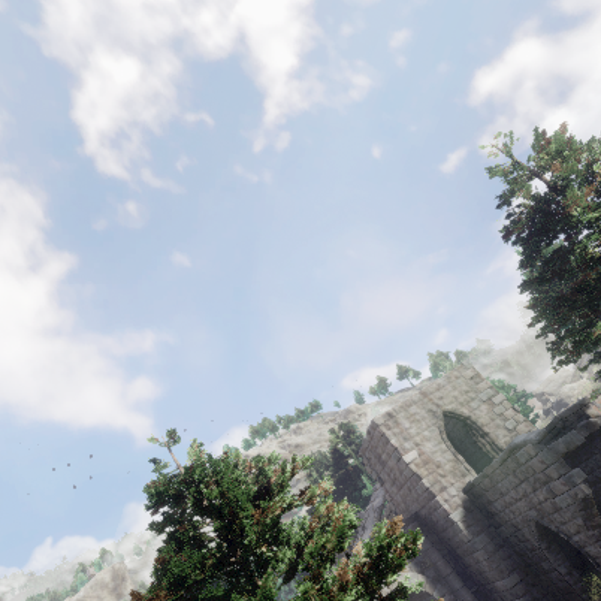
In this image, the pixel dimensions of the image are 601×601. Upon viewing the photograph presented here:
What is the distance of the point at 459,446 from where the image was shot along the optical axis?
2680cm

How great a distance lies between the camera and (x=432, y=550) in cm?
2030

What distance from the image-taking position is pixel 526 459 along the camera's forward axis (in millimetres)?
15625

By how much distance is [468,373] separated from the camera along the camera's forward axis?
924 inches

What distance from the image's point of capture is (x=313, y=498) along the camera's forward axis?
955 cm

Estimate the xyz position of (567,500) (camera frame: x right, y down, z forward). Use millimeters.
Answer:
(8203, 6297, 14769)

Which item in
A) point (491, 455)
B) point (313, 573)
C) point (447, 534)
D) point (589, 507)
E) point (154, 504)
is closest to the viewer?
point (313, 573)

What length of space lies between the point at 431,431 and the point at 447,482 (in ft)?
7.69

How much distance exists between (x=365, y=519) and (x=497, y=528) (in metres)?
15.1

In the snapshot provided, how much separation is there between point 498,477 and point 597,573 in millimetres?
4838

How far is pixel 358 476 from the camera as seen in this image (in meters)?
55.2

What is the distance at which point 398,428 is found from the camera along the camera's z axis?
2143 cm

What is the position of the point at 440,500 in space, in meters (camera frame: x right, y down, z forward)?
(5.76, 8.43, 19.41)

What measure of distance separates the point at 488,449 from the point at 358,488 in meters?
33.2

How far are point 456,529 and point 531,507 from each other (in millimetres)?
3887

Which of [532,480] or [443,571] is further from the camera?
[443,571]

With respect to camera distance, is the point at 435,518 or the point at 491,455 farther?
the point at 491,455

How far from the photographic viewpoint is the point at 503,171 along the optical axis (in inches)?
668

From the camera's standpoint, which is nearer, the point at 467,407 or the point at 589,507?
the point at 589,507

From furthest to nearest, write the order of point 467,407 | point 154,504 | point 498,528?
1. point 467,407
2. point 498,528
3. point 154,504

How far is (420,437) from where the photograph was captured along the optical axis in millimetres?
21222

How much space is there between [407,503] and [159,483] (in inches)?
645

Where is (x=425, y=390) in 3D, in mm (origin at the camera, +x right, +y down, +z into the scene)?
(5821, 4482, 22753)
